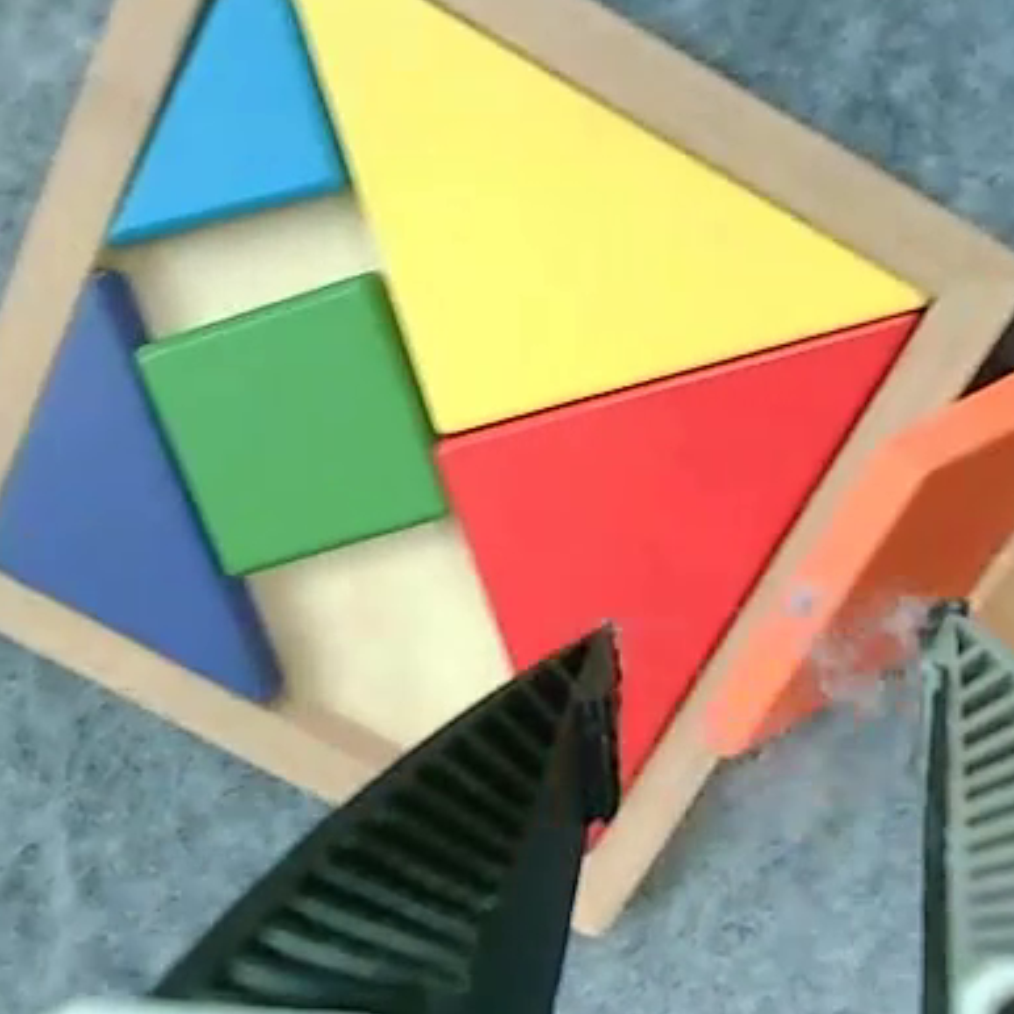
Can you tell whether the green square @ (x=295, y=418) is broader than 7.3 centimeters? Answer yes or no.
No.
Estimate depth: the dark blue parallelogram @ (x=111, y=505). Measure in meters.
0.171 meters.
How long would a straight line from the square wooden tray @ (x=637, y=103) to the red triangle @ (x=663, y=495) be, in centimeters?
5.2 centimeters.
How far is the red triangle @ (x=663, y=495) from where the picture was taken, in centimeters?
16.5 centimeters.
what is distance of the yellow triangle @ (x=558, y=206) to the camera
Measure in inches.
6.1 inches.
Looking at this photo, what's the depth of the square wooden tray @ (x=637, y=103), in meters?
0.150 meters.
